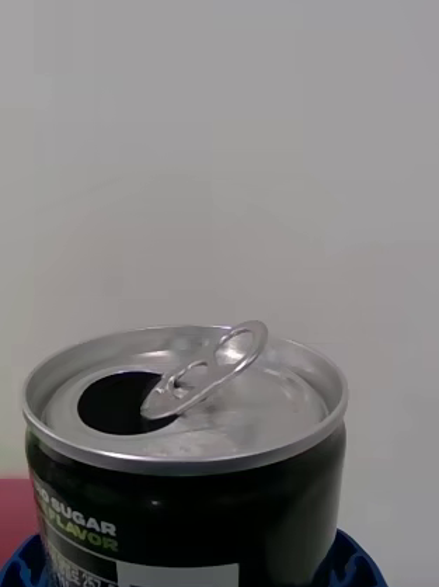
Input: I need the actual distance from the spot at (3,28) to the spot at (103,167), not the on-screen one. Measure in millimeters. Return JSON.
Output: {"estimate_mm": 117}
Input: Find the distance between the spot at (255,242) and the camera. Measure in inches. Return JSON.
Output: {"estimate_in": 12.4}
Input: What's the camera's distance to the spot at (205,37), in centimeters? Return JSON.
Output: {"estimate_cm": 31.1}
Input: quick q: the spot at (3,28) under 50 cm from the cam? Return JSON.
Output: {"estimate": true}
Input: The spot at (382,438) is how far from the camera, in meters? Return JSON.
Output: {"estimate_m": 0.303}
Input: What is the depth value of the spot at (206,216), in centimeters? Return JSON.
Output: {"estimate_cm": 32.5}
